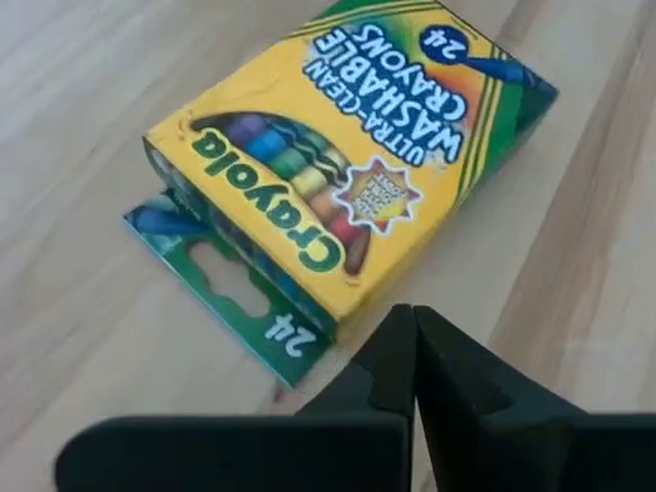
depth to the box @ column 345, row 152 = 13 centimetres
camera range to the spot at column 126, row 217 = 14 centimetres
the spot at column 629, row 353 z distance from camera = 13 centimetres
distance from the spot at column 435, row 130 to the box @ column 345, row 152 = 3 centimetres
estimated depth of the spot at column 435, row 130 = 13 centimetres
